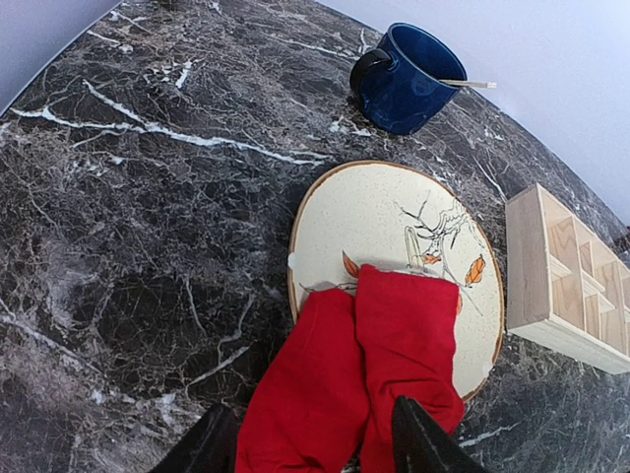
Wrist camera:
Query: The surface at (82, 369) — depth? (in cm) No need to be exact.
Result: approximately 16 centimeters
Query: The surface at (458, 139) — depth? (in cm) No need to be exact.
Result: approximately 37 centimeters
Query: The surface at (33, 200) — depth? (in cm) No need to be exact.
Result: approximately 18 centimeters
Query: The surface at (396, 197) — depth? (in cm) No need to be exact.
Result: approximately 28 centimeters
Query: The surface at (544, 49) — depth? (in cm) No need to be exact.
Result: approximately 37 centimeters
Query: The surface at (571, 372) — depth? (in cm) No need to be exact.
Result: approximately 30 centimeters
Query: Depth to the surface at (93, 397), please. (in cm) No need to be exact.
Result: approximately 16 centimeters
